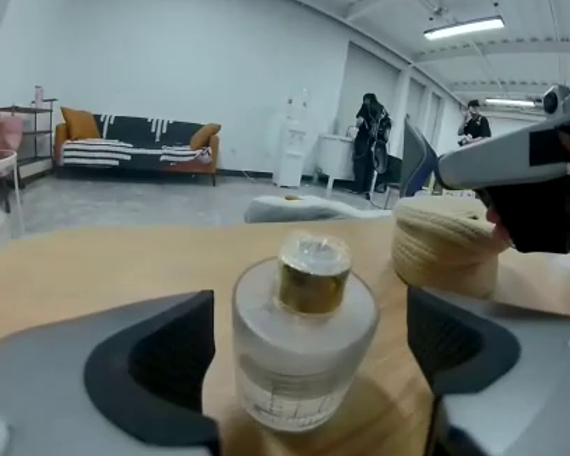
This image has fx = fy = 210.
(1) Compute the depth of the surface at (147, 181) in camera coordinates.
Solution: 208.4 cm or so.
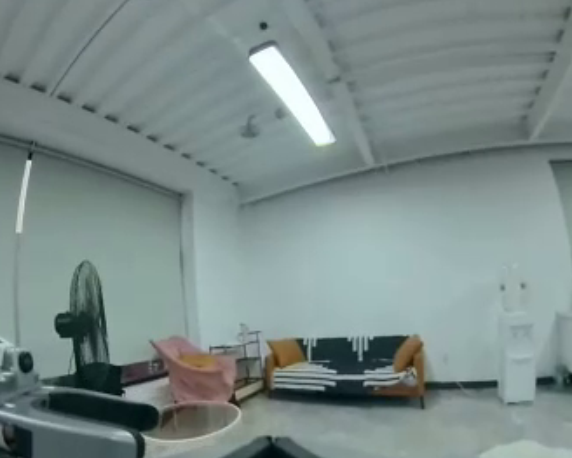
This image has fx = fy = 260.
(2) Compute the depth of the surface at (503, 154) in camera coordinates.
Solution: 274.4 cm or so.
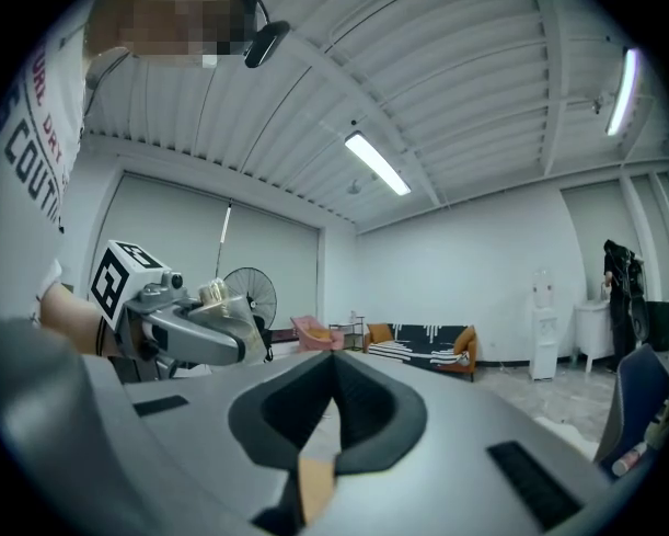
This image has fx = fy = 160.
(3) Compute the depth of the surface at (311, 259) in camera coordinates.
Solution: 317.0 cm or so.
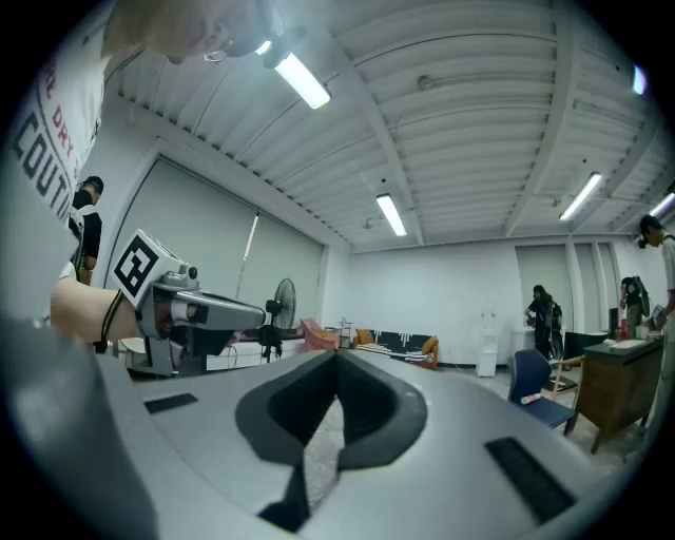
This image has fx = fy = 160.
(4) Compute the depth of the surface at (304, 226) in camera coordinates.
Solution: 300.6 cm or so.
